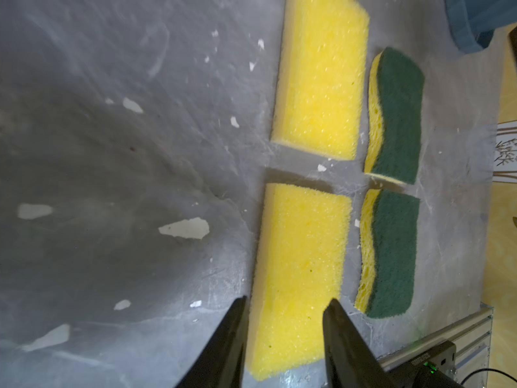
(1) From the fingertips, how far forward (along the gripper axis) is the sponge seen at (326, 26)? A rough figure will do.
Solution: Approx. 12 cm.
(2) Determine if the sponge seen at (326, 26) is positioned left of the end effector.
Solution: No.
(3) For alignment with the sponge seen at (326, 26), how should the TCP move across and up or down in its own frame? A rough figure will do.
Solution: Right 3 cm / up 11 cm.
